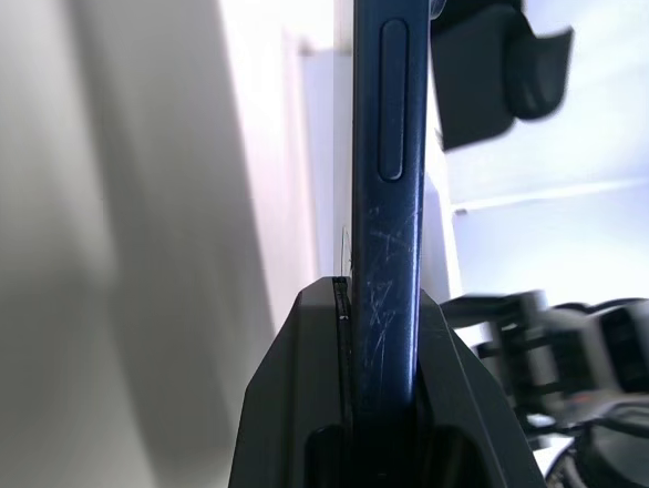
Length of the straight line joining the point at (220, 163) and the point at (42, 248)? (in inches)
~2.6 inches
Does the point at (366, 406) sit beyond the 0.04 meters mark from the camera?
Yep
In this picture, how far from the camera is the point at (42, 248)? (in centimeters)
~8.2 centimeters
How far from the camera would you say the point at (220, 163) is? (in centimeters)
~13.9 centimeters
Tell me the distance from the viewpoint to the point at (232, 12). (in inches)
~6.1 inches
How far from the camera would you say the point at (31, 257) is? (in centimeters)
~8.0 centimeters
